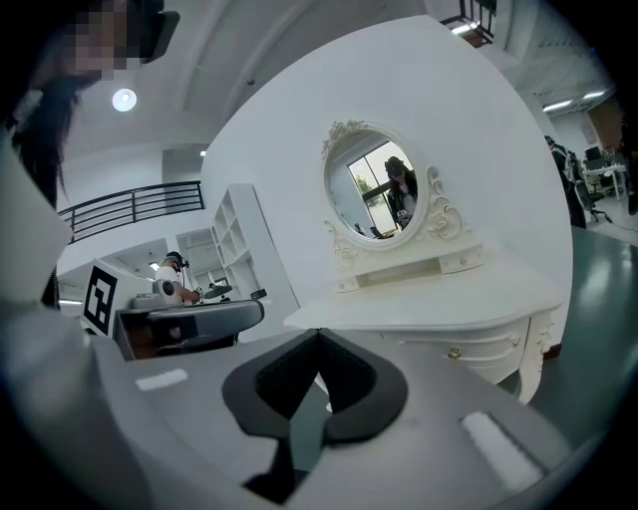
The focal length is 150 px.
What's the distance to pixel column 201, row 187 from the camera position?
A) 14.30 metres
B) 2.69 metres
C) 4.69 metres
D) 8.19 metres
B
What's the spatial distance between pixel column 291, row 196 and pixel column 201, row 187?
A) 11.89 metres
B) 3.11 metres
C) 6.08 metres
B
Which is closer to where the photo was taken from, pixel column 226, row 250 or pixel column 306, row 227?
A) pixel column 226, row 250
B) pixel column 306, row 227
B
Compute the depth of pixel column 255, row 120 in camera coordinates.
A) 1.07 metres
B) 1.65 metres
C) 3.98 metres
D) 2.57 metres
A
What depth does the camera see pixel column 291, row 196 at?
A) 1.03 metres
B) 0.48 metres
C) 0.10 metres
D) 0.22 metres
A
